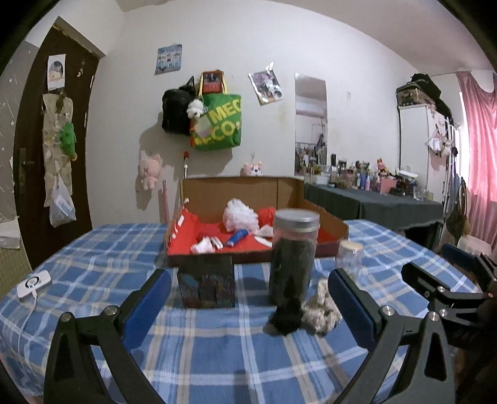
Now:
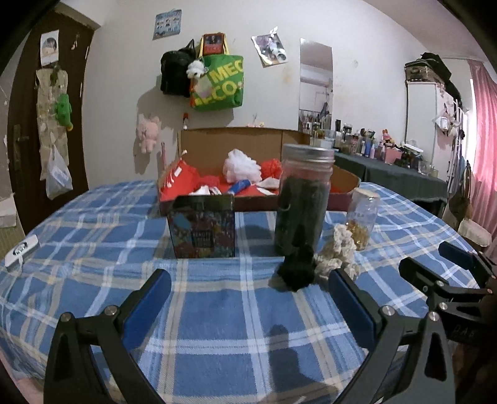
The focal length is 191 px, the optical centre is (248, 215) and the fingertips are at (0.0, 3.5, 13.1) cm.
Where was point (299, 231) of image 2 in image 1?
[289, 286]
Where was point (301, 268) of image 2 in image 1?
[289, 319]
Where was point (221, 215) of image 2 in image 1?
[223, 277]
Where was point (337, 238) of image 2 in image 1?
[321, 292]
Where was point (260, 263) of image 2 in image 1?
[256, 312]
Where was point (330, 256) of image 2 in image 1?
[315, 307]
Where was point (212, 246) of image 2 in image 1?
[215, 300]
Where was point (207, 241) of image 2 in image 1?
[211, 296]
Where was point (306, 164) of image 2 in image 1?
[294, 233]
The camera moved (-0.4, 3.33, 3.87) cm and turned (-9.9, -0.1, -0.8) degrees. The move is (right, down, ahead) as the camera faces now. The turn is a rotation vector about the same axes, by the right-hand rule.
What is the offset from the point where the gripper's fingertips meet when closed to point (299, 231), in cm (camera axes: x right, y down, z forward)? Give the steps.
Match in image 1: (289, 286)
Lens distortion: too large to triangulate
Depth ≈ 20.3 cm
Right of the camera ≈ 5.6 cm
Down from the camera ≈ 1.8 cm
From the fingertips = (right, down, depth) - fingertips = (5.6, 1.8, 20.3) - (0.0, 3.5, 13.1) = (5.6, -1.7, 7.2) cm
If I closed now, would that point be between the fingertips? no
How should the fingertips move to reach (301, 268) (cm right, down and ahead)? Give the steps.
Match in image 1: (289, 319)
Lens distortion: too large to triangulate
Depth ≈ 17.0 cm
Right of the camera ≈ 5.0 cm
Down from the camera ≈ 5.0 cm
From the fingertips = (right, down, depth) - fingertips = (5.0, 5.0, 17.0) - (0.0, 3.5, 13.1) = (5.0, 1.5, 3.9) cm
If I closed now, would that point be between the fingertips? no
